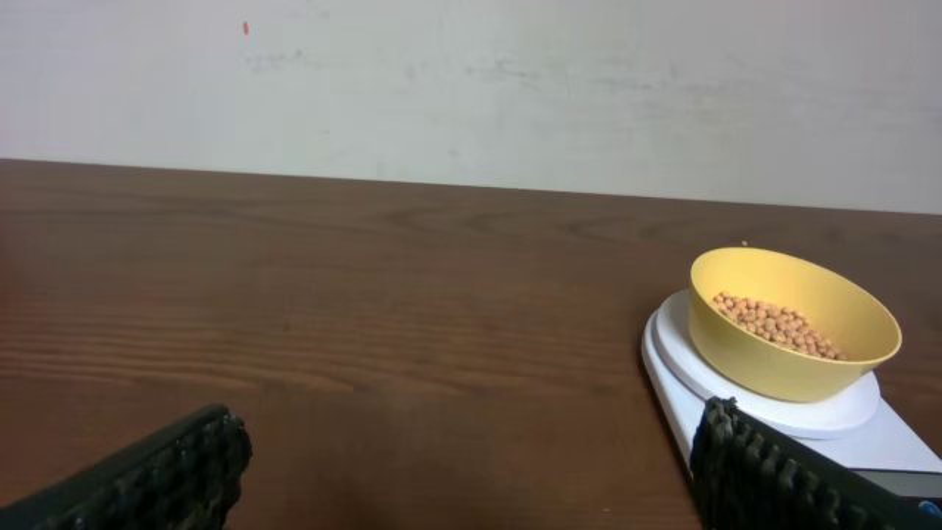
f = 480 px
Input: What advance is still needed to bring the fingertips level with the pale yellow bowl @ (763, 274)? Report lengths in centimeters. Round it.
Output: 24 cm
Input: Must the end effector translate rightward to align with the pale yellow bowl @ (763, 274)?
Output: yes
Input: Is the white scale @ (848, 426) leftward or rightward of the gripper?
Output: right
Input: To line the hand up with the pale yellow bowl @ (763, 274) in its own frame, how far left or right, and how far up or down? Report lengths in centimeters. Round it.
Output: 21 cm to the right, then 9 cm down
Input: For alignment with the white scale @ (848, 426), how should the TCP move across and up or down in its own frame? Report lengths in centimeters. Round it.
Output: 22 cm to the right, then 13 cm down
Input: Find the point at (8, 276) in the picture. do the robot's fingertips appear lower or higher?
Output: lower
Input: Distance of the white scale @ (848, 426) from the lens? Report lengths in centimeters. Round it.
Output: 27 cm
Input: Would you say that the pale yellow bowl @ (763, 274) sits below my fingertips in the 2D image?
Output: no
